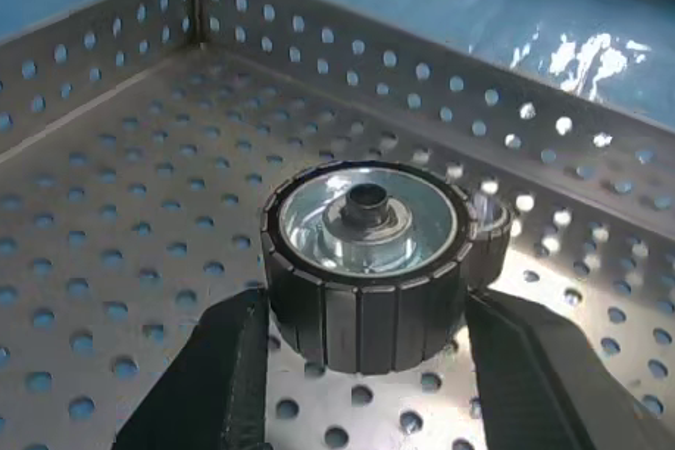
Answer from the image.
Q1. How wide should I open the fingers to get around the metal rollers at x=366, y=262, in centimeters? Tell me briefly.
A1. Edge to edge, the metal rollers at x=366, y=262 spans 3.5 cm.

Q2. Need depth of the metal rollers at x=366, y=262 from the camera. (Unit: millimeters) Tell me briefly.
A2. From the viewpoint of this photo, the metal rollers at x=366, y=262 is 98 mm away.

